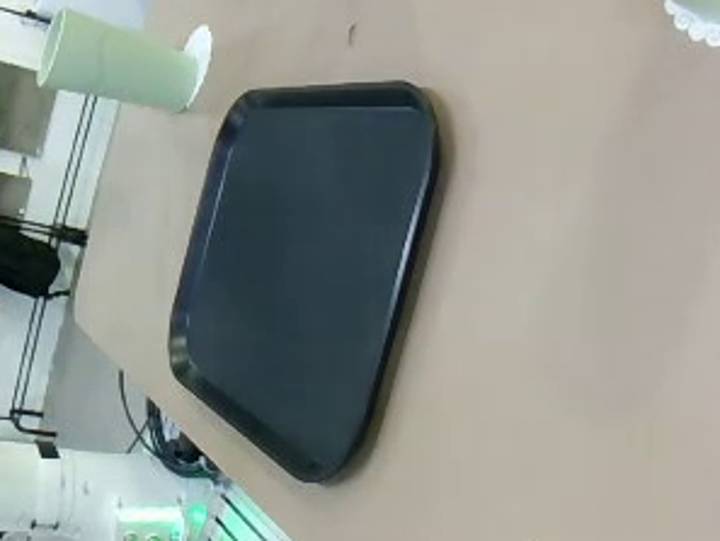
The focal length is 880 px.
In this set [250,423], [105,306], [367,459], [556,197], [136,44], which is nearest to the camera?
[556,197]

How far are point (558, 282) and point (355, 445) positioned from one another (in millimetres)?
169

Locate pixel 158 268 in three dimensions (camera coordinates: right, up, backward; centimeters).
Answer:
(-20.9, 0.3, -90.1)

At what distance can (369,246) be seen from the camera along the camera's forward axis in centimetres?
57.0

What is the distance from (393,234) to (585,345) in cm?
17.8

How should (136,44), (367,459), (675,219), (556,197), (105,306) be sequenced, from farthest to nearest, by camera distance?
1. (105,306)
2. (136,44)
3. (367,459)
4. (556,197)
5. (675,219)

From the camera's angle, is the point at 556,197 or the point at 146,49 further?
the point at 146,49

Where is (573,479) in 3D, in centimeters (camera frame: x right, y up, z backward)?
(10.0, -9.4, -39.2)

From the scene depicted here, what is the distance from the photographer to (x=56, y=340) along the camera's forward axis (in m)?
4.42

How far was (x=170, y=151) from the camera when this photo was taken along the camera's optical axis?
94.4 centimetres

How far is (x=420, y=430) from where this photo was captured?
19.33 inches

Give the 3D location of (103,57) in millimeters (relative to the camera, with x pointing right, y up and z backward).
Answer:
(-257, 221, -854)

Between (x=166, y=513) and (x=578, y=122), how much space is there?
2.485ft

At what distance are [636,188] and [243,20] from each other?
54.6 cm

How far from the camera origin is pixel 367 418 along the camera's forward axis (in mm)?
520

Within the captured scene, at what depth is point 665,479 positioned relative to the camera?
1.151 feet

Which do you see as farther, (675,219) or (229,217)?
(229,217)

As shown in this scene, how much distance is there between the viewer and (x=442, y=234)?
514 mm

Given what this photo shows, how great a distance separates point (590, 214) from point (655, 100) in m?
0.06

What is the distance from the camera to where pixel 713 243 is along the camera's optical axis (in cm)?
35.5

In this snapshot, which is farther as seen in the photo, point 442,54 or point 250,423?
point 250,423

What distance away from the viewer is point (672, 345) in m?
0.36

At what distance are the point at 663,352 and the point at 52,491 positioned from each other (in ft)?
2.61
